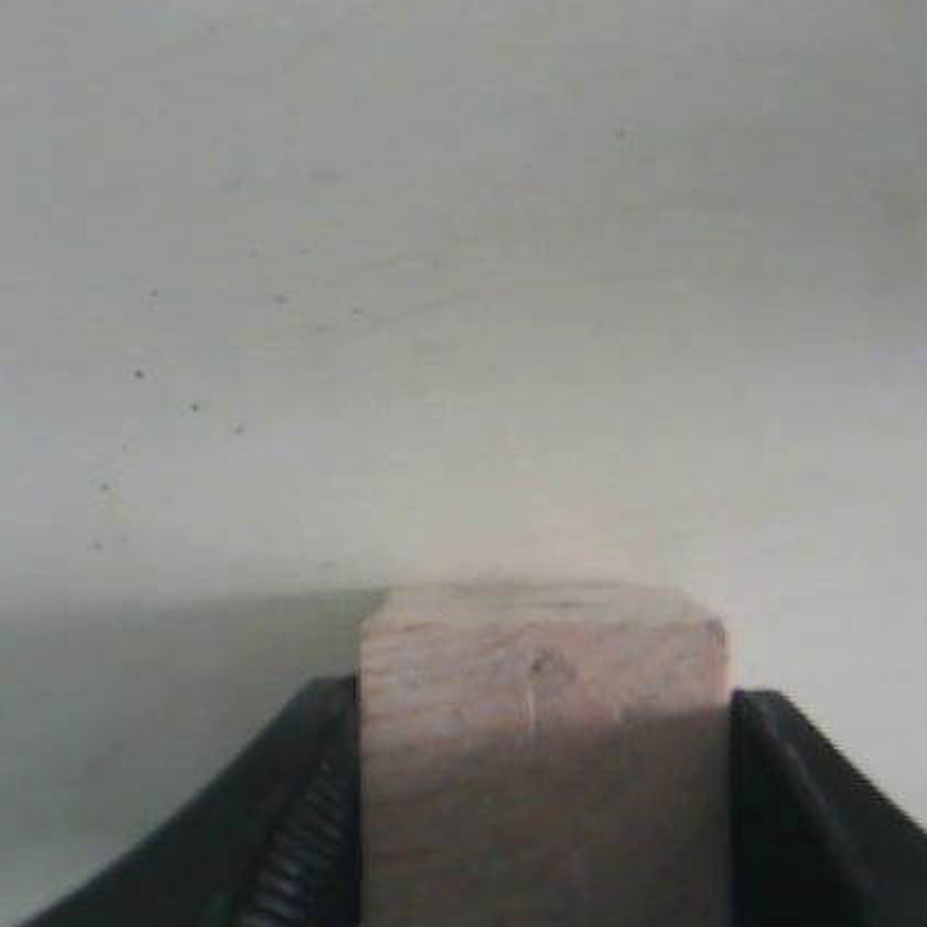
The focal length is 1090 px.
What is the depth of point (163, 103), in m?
0.139
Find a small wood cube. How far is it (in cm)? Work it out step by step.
Pixel: (545, 723)
Endpoints: (363, 794), (726, 790)
Apparent size = sqrt((726 - 363)^2 + (794 - 790)^2) = 363 px
Physical size ≈ 3.5 cm
Depth = focal length * physical size / apparent size = 1090 * 3.5 / 363 = 10.5 cm
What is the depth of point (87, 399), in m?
0.143
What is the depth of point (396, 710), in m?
0.104
